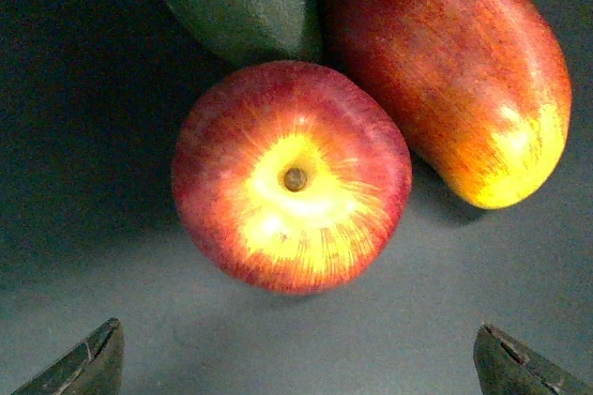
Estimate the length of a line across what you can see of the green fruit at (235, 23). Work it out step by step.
Physical span ~ 5.5 cm
Edge pixels: (180, 23), (318, 23)
Apparent span = 318 - 180 = 138 px
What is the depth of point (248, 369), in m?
0.19
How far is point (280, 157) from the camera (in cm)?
13.0
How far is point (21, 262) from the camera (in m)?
0.19
